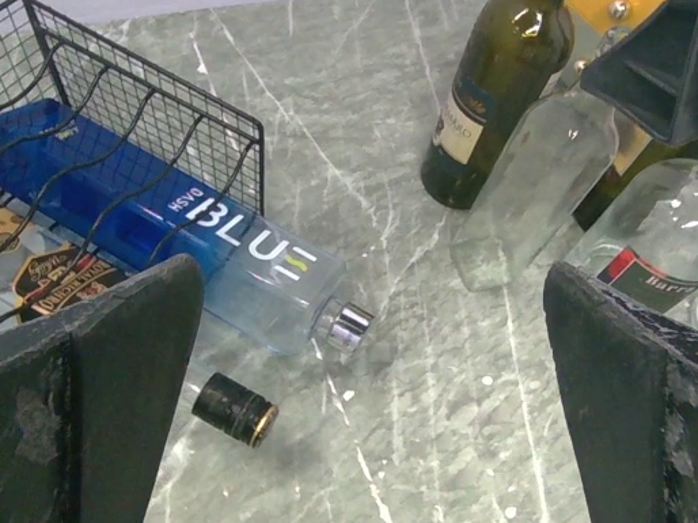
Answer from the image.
Scanning the photo from left to right, which object comes up first: the dark bottle at pixel 518,48 or the blue-labelled bottle at pixel 274,277?
the blue-labelled bottle
If the next step is grabbing the blue-labelled bottle at pixel 274,277, which way, right or left in the camera image, should the gripper head?
left
After spinning the image half a turn, is the dark bottle at pixel 518,48 on the right-hand side?
no
